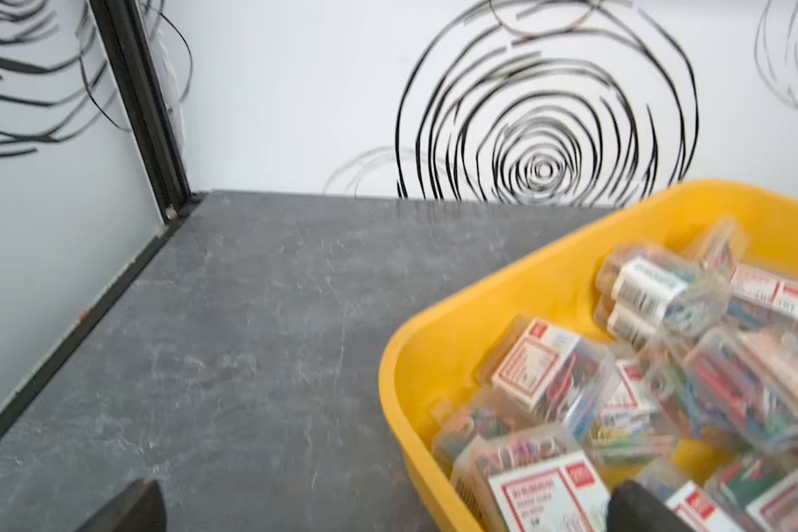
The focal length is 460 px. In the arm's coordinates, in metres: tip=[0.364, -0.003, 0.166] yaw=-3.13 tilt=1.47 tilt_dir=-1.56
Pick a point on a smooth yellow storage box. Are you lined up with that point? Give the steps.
Smooth yellow storage box: at (416, 381)
Spot straight below the gripper: below the image
Offset right in the image ≈ 0.015 m
Offset up in the image ≈ 0.129 m
Image right, in the arm's axes = (cos(yaw), sin(yaw)) = (cos(-3.13), sin(-3.13)) = (-1.000, -0.012)
Image up, in the arm's axes = (-sin(yaw), cos(yaw)) = (0.012, -1.000)
Move = offset right * image right + offset up * image up = 0.015 * (-1.000, -0.012) + 0.129 * (0.012, -1.000) = (-0.013, -0.129) m
Target = tip + move = (0.364, -0.003) + (-0.013, -0.129) = (0.351, -0.132) m
Distance to move = sqrt((-0.013)^2 + (-0.129)^2) = 0.130 m
Lined up (within 0.02 m)? 0.130 >= 0.02, so no
